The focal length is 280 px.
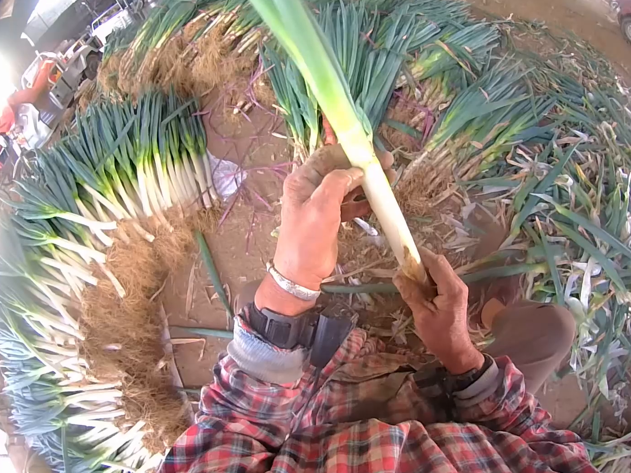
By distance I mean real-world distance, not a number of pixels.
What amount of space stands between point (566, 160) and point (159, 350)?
66.88 inches

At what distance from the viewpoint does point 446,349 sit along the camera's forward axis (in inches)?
10.72

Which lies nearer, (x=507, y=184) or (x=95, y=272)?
(x=95, y=272)

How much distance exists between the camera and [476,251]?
82.1 cm

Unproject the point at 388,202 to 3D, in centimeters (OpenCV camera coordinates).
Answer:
(6.9, -3.2, 25.8)

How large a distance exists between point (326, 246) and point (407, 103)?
1029 millimetres

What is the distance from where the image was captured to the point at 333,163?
0.247 m

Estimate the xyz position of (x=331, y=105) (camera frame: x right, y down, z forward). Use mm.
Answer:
(11, -104, 205)

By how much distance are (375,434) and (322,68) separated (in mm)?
308

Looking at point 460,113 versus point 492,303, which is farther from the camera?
point 460,113

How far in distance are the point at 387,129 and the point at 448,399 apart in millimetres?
963

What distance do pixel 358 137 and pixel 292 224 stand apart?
0.091 metres

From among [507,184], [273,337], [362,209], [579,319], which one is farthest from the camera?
[507,184]

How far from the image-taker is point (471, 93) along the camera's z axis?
35.36 inches

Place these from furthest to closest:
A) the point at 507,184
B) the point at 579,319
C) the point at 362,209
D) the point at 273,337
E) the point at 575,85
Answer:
the point at 575,85 > the point at 507,184 > the point at 579,319 > the point at 362,209 > the point at 273,337

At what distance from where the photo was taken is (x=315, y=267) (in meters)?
0.238

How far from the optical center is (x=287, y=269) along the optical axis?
231mm

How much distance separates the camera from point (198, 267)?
1006 millimetres

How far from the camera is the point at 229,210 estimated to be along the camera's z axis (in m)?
1.065

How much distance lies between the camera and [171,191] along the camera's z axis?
1.057 meters

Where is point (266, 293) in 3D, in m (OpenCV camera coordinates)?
(-0.044, 0.050, 0.242)

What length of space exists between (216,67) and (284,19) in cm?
135.9
